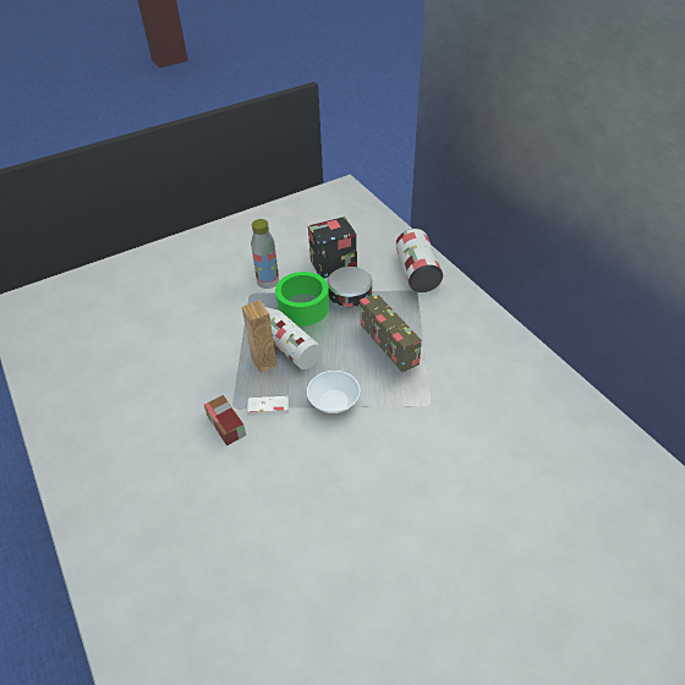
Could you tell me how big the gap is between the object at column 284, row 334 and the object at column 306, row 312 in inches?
0.3
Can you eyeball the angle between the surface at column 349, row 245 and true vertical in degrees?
0
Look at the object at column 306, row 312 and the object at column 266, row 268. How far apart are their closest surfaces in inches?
1.5
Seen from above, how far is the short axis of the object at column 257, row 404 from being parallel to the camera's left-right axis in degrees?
89
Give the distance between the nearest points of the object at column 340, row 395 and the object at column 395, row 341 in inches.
3.4
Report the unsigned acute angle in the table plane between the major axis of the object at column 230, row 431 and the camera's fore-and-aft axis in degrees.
32
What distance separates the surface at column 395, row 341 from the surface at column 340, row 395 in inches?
5.0
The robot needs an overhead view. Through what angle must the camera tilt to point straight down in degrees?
44
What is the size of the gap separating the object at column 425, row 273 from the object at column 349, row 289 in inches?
2.6
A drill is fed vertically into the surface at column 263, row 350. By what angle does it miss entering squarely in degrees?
90
